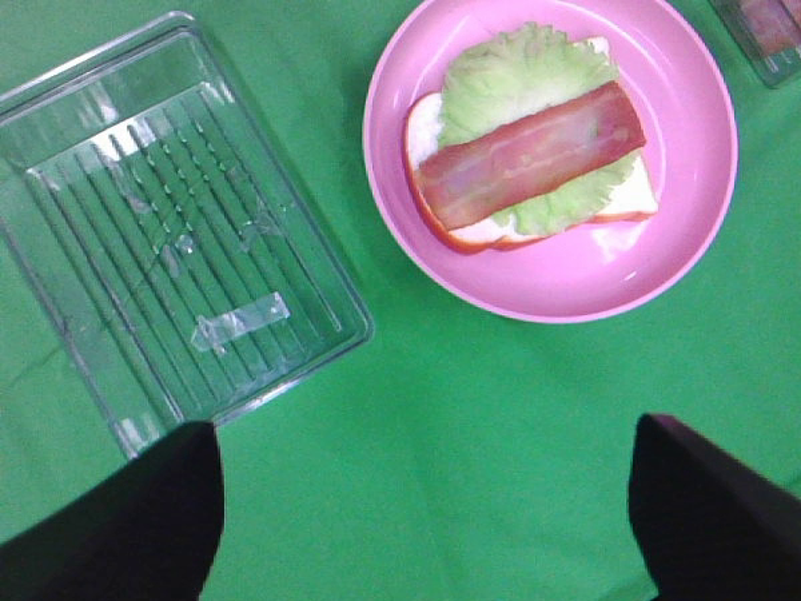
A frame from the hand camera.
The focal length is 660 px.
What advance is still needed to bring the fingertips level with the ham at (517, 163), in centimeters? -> 26.2
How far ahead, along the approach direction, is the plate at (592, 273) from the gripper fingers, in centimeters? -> 26.1
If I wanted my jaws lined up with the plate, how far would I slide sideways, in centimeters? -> right: 10.2
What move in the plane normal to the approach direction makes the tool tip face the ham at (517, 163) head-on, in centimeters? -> right: 5.5, up: 0.9
